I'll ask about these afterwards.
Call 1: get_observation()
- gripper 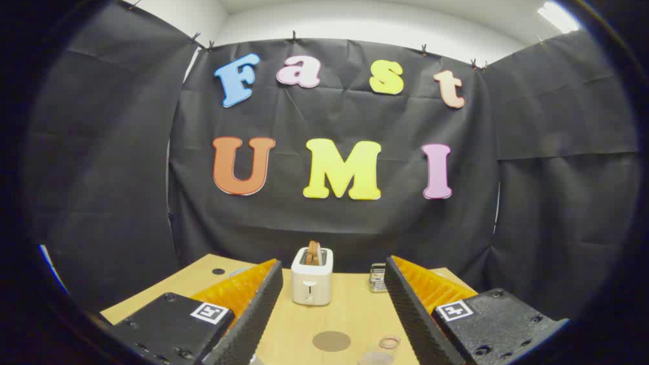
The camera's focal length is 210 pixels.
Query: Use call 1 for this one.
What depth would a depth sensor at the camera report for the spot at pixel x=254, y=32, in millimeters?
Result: The camera is 1061 mm from the spot at pixel x=254, y=32.
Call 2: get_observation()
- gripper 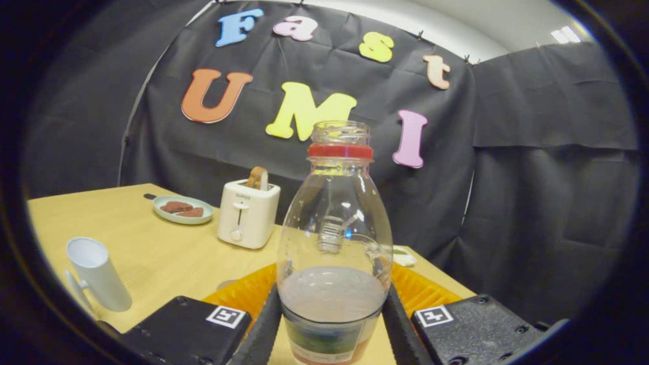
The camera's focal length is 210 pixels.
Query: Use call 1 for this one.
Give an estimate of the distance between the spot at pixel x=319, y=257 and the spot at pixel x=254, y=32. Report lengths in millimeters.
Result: About 1616 mm, straight-line.
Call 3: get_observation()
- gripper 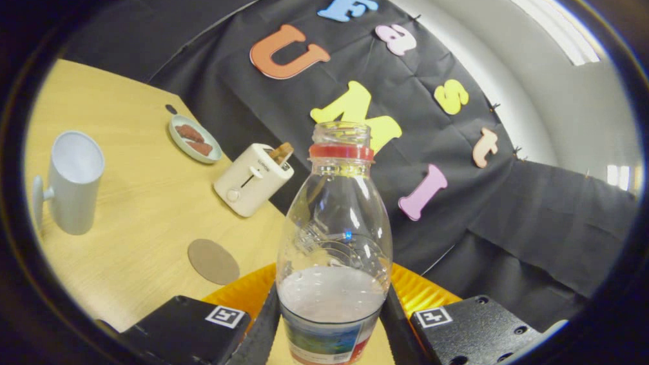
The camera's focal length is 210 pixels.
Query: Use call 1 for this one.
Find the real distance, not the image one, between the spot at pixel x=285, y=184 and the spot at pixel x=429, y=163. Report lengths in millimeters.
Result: My estimate is 677 mm.
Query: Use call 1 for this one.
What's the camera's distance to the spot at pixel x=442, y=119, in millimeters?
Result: The depth is 935 mm.
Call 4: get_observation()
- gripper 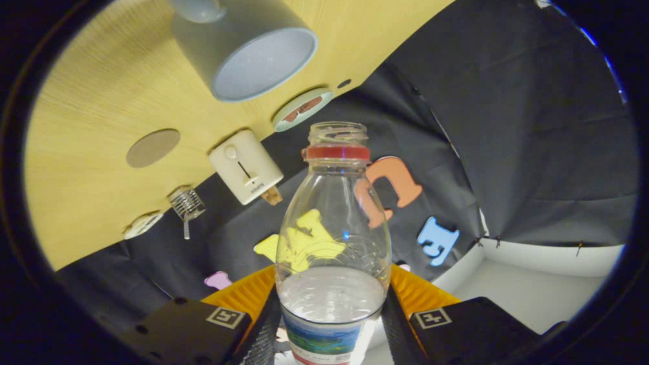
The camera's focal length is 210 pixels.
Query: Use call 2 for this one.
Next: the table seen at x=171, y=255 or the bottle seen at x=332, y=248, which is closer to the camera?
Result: Pretty sure it's the bottle.
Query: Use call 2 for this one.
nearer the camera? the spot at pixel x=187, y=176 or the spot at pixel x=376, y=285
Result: The spot at pixel x=376, y=285, I think.
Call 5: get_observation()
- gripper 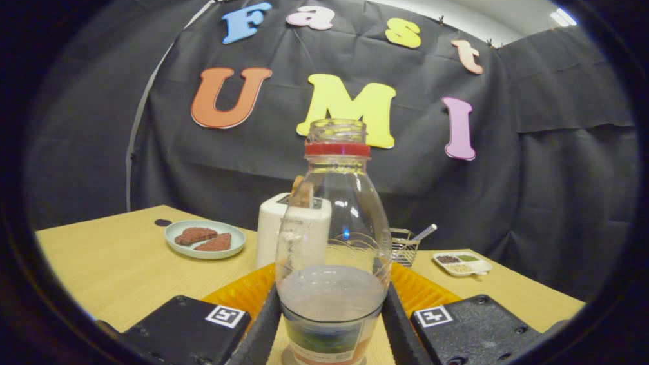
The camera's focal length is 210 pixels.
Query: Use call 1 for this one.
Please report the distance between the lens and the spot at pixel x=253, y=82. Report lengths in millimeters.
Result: 972 mm or so.
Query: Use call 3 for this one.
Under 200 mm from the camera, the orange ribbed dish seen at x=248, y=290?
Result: Yes.
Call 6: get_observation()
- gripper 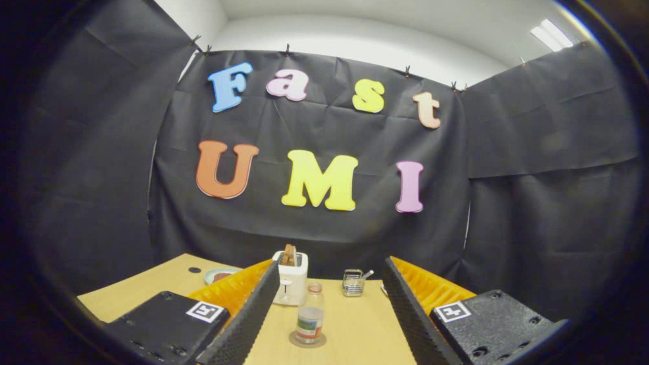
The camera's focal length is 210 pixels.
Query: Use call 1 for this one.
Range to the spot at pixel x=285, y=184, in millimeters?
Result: About 922 mm from the camera.
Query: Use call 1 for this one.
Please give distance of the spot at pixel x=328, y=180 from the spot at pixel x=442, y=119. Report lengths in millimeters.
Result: About 698 mm.
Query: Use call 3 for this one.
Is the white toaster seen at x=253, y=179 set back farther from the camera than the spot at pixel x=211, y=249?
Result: Yes.
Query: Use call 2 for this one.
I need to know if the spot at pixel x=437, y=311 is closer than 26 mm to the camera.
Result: No.
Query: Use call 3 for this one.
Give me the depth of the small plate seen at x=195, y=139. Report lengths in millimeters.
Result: Looks like 572 mm.
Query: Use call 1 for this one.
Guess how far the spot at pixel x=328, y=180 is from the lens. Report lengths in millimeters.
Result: I'd estimate 923 mm.
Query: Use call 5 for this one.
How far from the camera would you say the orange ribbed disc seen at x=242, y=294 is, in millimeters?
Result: The orange ribbed disc seen at x=242, y=294 sits about 90 mm away.
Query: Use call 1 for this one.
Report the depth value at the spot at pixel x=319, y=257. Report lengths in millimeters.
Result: Roughly 637 mm from the viewpoint.
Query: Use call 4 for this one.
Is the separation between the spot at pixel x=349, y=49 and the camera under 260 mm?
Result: No.
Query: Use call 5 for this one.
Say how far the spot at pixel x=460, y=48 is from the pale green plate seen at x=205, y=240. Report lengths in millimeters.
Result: Just about 1453 mm.
